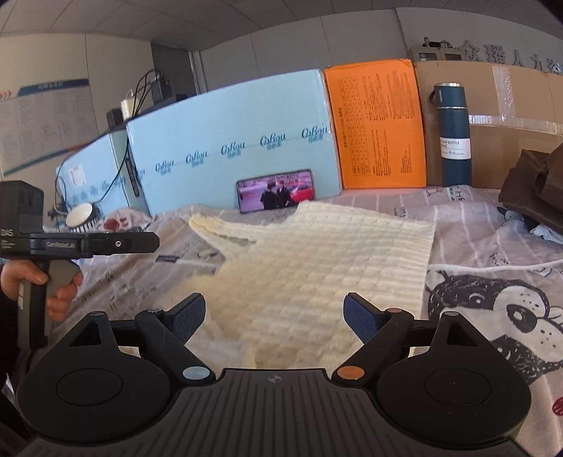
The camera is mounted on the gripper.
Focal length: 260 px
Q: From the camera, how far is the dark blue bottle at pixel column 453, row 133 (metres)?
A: about 0.370 m
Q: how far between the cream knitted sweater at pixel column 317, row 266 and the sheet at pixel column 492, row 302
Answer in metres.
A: about 0.185 m
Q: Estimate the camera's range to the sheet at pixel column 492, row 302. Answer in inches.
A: about 6.6 in
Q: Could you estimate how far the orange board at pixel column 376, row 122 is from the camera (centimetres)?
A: about 49.5 cm
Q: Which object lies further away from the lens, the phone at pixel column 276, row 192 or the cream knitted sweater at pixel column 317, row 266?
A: the phone
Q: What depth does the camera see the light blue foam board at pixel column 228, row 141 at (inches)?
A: about 20.8 in
